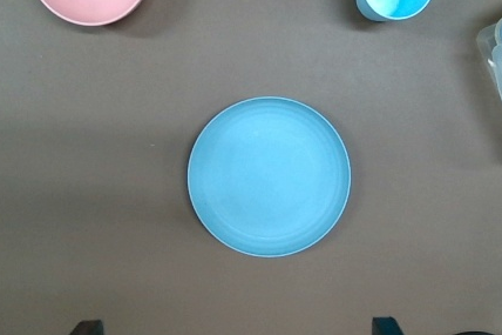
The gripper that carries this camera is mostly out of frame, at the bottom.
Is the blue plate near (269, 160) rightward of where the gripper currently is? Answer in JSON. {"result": true}
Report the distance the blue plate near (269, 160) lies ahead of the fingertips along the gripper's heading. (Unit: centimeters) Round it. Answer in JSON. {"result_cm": 41}
